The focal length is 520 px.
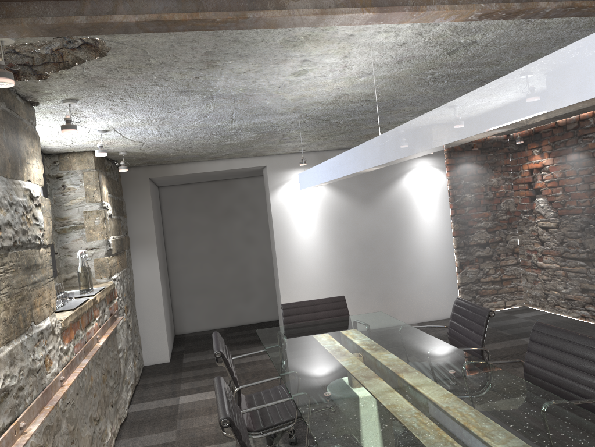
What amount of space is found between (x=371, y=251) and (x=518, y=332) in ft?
5.88

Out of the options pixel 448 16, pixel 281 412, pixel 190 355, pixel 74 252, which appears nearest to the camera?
pixel 448 16

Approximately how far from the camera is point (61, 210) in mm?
4129

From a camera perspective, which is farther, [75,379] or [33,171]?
[75,379]

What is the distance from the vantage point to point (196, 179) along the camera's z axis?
6.53m

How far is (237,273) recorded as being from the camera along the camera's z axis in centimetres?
713

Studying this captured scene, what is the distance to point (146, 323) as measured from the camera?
5577mm

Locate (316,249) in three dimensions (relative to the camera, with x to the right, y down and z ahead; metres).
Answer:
(0.22, 0.30, 5.94)

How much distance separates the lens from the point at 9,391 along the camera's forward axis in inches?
72.8

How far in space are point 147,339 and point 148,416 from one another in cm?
159

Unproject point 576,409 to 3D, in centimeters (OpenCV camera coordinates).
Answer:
(95, 63, 176)

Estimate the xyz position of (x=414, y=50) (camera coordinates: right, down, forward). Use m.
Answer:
(0.53, -0.78, 2.34)

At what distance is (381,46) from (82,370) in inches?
85.2

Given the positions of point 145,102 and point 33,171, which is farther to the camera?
point 145,102

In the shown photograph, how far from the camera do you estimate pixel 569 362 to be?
86.2 inches

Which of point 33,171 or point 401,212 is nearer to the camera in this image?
point 33,171

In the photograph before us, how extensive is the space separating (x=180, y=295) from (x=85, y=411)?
13.4 ft

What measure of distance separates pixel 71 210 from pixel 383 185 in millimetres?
3454

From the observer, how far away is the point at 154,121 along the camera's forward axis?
3.29 meters

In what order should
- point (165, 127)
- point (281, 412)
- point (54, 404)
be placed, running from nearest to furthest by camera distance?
point (54, 404)
point (281, 412)
point (165, 127)

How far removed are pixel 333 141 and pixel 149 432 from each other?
312 cm

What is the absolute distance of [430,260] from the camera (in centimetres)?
621

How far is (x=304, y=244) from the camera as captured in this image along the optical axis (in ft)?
19.4
